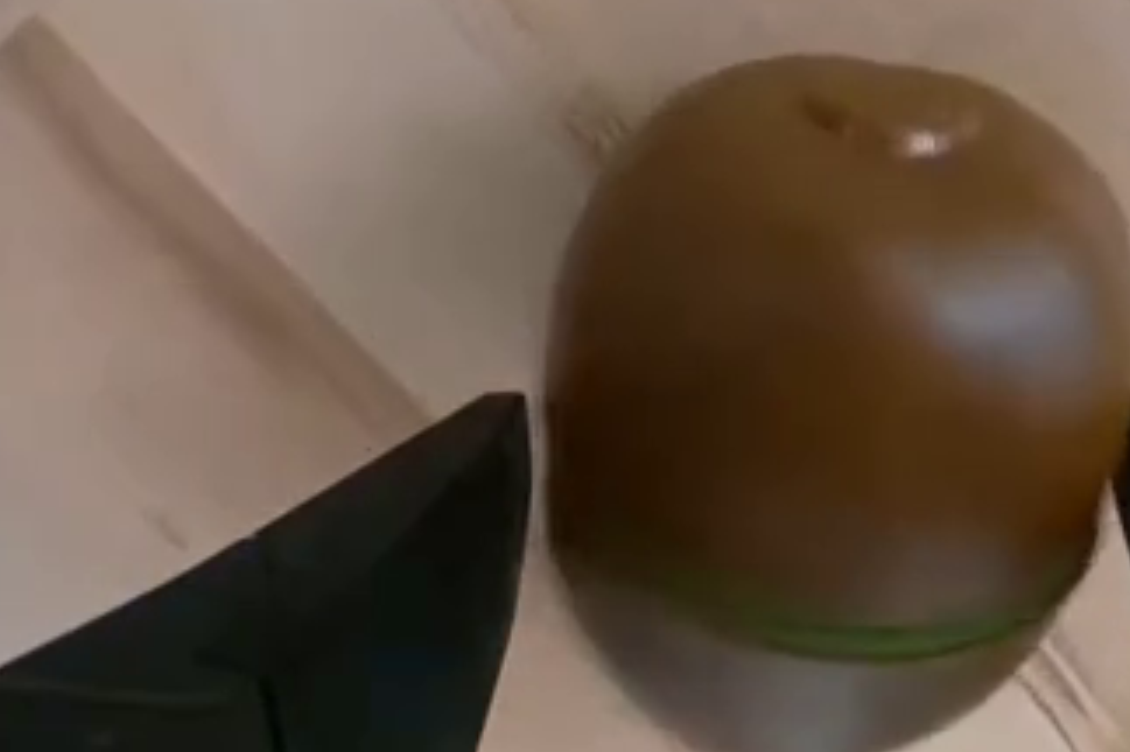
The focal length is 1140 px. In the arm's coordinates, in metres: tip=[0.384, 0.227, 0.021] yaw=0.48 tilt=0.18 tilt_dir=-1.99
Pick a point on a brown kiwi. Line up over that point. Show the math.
Brown kiwi: pixel (837, 313)
Spot straight below the gripper: (839, 435)
Error right in the image: about 0.000 m
Error up in the image: about 0.021 m
Image right, in the arm's axes = (cos(yaw), sin(yaw)) = (cos(0.48), sin(0.48)) = (0.887, 0.462)
Image up, in the arm's axes = (-sin(yaw), cos(yaw)) = (-0.462, 0.887)
Move = error right * image right + error up * image up = 0.000 * (0.887, 0.462) + 0.021 * (-0.462, 0.887) = (-0.010, 0.019) m
Target = tip + move = (0.384, 0.227) + (-0.010, 0.019) = (0.374, 0.246) m
Distance to move = sqrt((-0.010)^2 + 0.019^2) = 0.021 m
Lined up before the move (within 0.02 m)? 0.021 >= 0.02, so no
